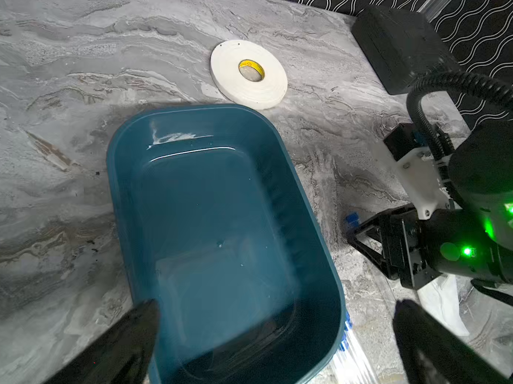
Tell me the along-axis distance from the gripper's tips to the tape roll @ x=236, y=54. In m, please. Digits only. 0.359
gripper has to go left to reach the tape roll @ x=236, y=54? Yes
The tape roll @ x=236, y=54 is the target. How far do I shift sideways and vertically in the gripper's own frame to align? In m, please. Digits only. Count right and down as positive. -0.065, -0.074
